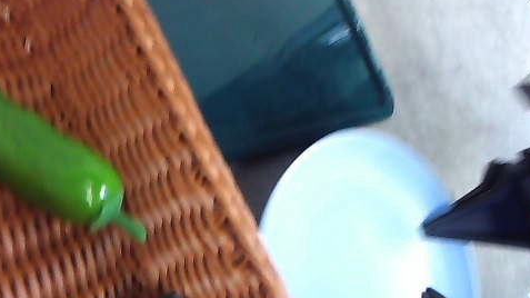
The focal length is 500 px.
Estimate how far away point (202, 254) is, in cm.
23.6
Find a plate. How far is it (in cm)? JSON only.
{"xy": [352, 254], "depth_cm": 36.3}
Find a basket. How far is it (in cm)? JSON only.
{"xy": [46, 15], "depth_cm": 24.5}
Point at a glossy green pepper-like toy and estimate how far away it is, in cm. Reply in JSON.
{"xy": [48, 168], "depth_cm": 20.3}
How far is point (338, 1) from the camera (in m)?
0.461
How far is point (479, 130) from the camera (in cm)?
57.6
